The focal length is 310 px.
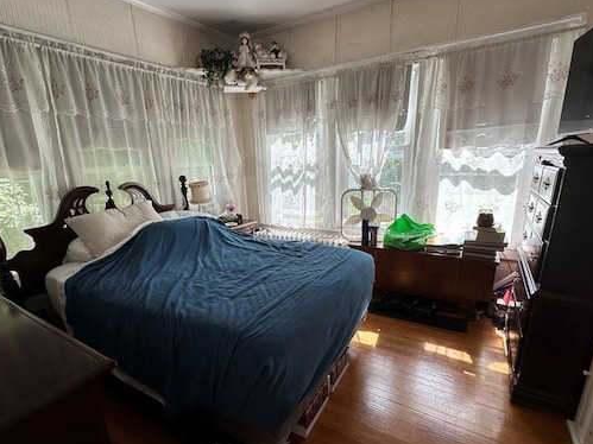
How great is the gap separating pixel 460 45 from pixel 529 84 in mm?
581

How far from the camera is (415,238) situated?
2.70 m

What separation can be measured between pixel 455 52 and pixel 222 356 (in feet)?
9.21

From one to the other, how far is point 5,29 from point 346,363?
9.76 feet

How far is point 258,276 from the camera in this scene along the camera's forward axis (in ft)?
5.86

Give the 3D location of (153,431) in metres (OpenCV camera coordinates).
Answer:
(-0.74, 1.09, 1.49)

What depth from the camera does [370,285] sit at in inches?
83.4

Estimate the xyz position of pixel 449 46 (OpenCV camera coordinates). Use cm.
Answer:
(119, -136, 264)

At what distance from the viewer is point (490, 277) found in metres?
2.46

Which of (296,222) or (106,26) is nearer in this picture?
(106,26)

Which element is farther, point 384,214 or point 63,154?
point 384,214

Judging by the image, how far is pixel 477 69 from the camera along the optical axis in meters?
2.59

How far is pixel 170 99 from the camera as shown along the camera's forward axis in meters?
2.86

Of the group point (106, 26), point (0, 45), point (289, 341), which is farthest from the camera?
point (106, 26)

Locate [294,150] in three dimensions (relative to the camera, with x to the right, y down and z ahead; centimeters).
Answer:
(-4, -76, 341)

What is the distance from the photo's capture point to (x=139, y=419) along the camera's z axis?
156 centimetres

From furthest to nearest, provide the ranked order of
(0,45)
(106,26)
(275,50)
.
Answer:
1. (275,50)
2. (106,26)
3. (0,45)

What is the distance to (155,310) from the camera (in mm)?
1406

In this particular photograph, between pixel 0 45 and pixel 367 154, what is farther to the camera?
pixel 367 154

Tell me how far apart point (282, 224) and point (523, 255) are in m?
2.24

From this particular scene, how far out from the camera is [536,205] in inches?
79.2

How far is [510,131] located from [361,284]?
1731 mm

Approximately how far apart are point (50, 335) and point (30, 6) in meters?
2.28
